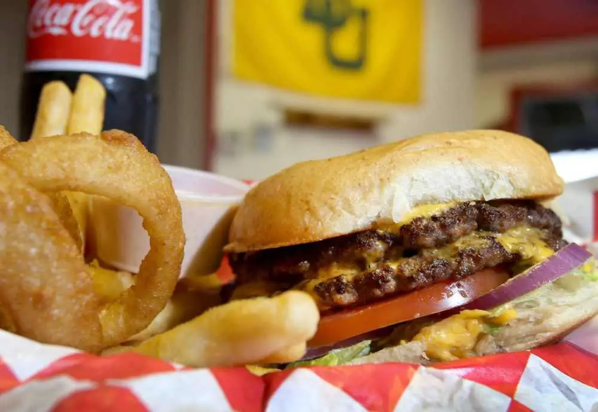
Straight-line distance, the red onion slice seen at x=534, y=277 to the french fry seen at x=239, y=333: 107 mm.
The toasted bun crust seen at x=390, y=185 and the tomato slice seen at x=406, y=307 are 39 mm apart.
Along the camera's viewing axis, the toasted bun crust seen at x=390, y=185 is 312 mm out.
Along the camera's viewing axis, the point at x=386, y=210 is 311 mm out.
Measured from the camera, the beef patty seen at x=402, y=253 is 315 mm away.
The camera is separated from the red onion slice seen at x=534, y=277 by 314 mm.
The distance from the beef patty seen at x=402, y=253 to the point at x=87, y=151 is 106 mm.
